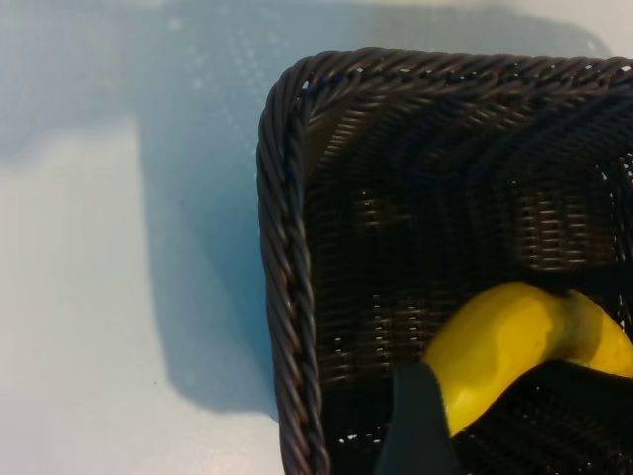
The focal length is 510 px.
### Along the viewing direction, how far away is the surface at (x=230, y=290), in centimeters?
20.2

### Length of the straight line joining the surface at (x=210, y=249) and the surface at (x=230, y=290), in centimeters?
1.8

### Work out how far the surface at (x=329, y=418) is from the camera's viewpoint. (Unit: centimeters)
20.8

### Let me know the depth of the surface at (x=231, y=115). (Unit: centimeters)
20.0

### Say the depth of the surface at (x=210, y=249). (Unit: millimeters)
199

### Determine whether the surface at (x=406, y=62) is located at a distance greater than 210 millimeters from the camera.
No.

